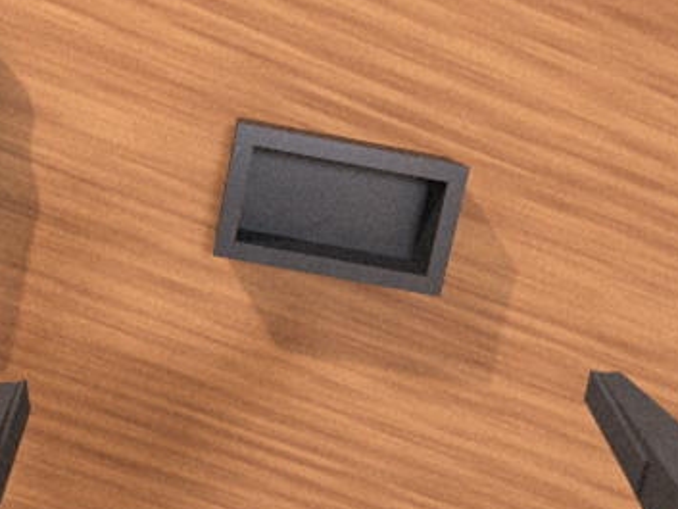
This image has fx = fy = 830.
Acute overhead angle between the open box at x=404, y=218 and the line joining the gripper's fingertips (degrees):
12 deg
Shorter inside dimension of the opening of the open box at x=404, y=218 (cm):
4.2 cm
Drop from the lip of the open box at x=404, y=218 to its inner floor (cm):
3.0 cm
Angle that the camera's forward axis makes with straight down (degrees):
15 deg
